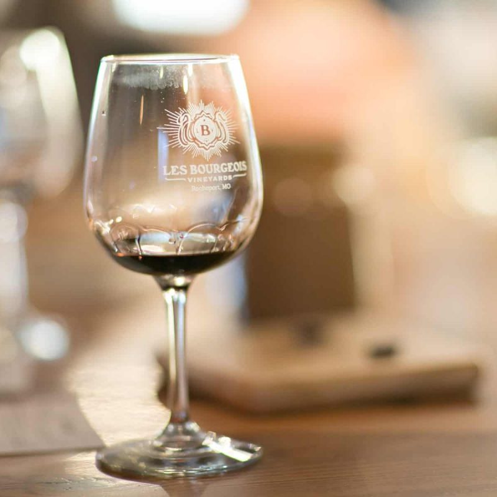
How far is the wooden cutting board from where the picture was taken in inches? 33.6
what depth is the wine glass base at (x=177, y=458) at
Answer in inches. 27.6
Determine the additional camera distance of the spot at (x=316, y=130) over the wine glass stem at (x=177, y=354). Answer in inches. 14.5
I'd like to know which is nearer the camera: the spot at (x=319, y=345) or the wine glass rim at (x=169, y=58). wine glass rim at (x=169, y=58)
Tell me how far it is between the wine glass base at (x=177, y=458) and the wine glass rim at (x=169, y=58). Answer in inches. 7.4
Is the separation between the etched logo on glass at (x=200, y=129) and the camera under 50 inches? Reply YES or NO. YES.
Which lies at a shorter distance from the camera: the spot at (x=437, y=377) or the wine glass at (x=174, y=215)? wine glass at (x=174, y=215)
